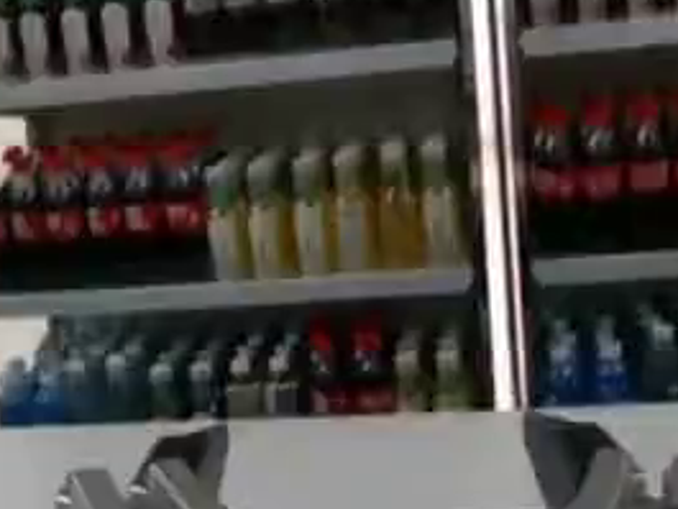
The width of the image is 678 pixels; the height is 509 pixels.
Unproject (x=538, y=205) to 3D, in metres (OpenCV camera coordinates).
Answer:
(0.314, -0.076, 1.327)

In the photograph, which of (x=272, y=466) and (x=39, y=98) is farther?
(x=39, y=98)

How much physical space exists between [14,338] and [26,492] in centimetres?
174.9

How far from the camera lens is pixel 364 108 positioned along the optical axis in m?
1.663

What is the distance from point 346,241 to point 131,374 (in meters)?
0.454

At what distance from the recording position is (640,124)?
130.0 cm

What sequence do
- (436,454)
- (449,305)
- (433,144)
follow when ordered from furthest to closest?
(449,305)
(433,144)
(436,454)

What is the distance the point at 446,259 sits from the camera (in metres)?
1.367

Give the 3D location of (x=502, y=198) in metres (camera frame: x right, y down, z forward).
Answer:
(0.236, -0.081, 1.218)

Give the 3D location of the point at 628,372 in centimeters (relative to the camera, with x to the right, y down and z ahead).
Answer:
(46.6, 18.9, 134.9)

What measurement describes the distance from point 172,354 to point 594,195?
2.574ft

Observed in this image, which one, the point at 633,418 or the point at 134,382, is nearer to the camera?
the point at 633,418

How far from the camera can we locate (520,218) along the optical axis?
1233 millimetres

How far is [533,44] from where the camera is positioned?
4.208 ft

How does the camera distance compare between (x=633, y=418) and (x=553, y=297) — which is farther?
(x=553, y=297)

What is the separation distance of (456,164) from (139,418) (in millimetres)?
707

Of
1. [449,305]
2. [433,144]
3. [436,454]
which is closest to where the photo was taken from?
[436,454]

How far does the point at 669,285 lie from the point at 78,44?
3.599ft

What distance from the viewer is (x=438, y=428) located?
23.92 inches

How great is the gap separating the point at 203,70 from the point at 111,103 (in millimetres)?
419

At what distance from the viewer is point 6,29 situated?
1449mm

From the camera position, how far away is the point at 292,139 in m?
1.686

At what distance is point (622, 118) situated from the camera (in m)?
1.327
